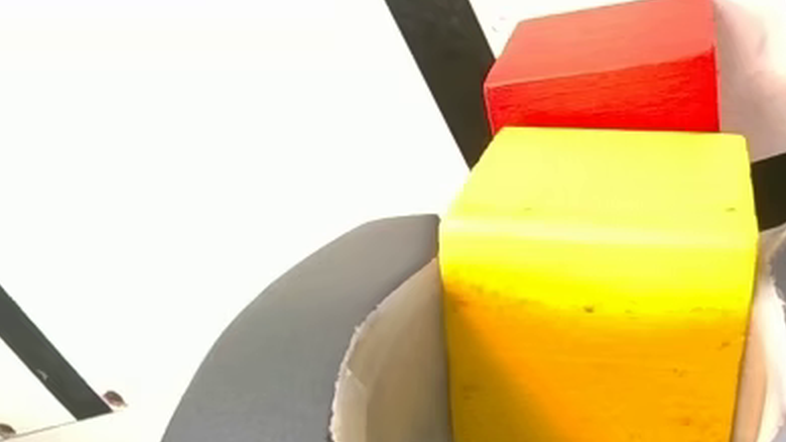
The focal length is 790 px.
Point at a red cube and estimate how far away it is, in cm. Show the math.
Pixel: (621, 65)
Endpoints: (494, 65), (713, 61)
Span in the image = sqrt((713 - 494)**2 + (65 - 61)**2) = 219 px
Actual span ~ 4.0 cm
Distance = focal length * actual span / span in the image = 790 * 4.0 / 219 = 14.4 cm
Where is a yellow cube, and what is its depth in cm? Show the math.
Pixel: (599, 247)
Endpoints: (444, 299), (748, 309)
Span in the image = sqrt((748 - 444)**2 + (309 - 299)**2) = 304 px
Actual span ~ 3.7 cm
Distance = focal length * actual span / span in the image = 790 * 3.7 / 304 = 9.6 cm
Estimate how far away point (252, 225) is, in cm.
22.3
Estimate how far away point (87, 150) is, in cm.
22.0
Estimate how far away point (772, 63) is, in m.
0.166
